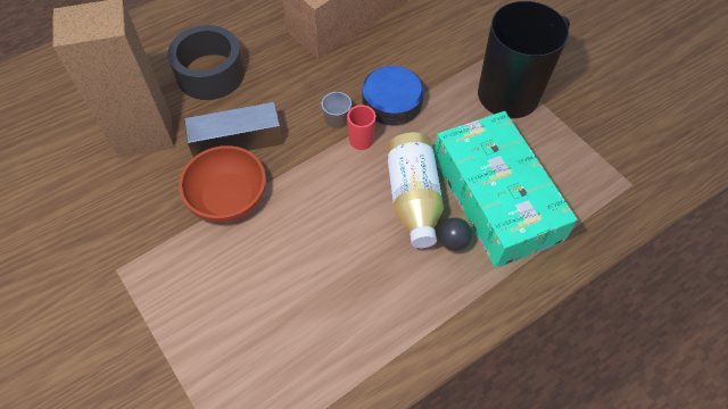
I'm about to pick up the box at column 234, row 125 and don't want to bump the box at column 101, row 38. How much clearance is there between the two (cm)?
Roughly 2.4 centimetres.
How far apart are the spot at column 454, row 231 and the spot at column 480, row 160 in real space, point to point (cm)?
Roughly 9.8 centimetres.
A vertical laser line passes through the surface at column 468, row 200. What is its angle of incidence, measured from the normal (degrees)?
Roughly 90°.
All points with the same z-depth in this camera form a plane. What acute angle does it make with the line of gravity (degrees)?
Roughly 60°.
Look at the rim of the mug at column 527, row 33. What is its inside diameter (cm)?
Roughly 9.4 centimetres.
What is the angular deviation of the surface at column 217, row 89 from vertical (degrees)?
Roughly 0°.
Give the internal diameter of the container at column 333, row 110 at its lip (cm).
Roughly 3.7 centimetres.
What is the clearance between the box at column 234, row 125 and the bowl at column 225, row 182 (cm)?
Roughly 0.9 centimetres.
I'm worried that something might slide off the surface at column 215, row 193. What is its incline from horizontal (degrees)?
Roughly 0°.
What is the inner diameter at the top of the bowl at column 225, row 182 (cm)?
Roughly 9.9 centimetres.
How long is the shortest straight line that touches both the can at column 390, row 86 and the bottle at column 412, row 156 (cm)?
Roughly 5.6 centimetres.
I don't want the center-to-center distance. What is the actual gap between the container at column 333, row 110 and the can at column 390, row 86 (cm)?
Roughly 1.9 centimetres.
